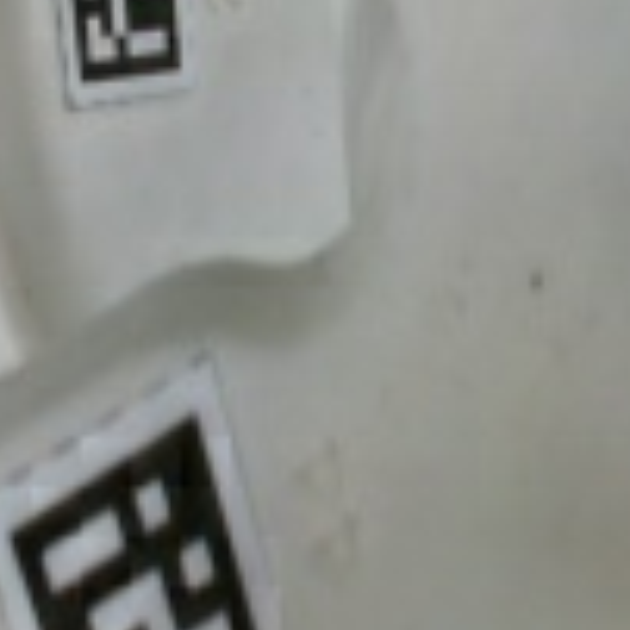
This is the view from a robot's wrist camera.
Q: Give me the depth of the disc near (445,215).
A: Its depth is about 8.8 cm.
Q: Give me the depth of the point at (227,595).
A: Its depth is about 9.7 cm.
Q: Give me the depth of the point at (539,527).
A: Its depth is about 9.5 cm.
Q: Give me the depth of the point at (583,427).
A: Its depth is about 9.2 cm.
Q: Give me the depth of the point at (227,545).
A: Its depth is about 9.6 cm.
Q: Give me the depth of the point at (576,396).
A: Its depth is about 9.2 cm.
